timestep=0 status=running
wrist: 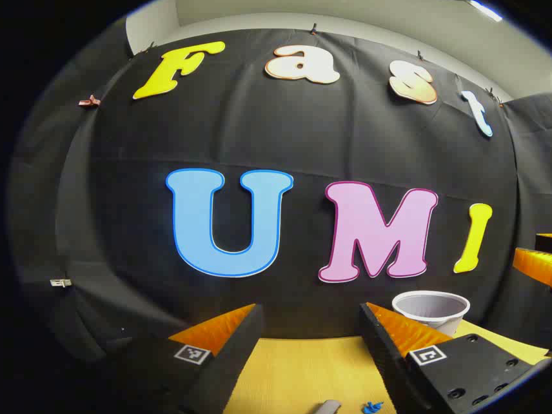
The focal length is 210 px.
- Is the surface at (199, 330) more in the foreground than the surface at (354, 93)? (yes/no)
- Yes.
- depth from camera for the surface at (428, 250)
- Roughly 410 millimetres from the viewpoint.
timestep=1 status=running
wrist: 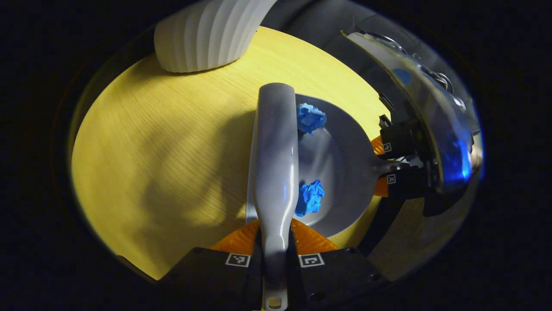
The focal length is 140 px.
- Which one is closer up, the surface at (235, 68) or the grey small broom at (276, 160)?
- The grey small broom at (276, 160), it seems.
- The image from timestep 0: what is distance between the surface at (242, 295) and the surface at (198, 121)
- That's roughly 470 millimetres.
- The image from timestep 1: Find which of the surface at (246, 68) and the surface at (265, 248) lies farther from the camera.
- The surface at (246, 68) is farther.
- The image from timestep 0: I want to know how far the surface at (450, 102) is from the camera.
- I'd say 398 millimetres.
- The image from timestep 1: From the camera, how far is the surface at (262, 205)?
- Estimated at 90 millimetres.
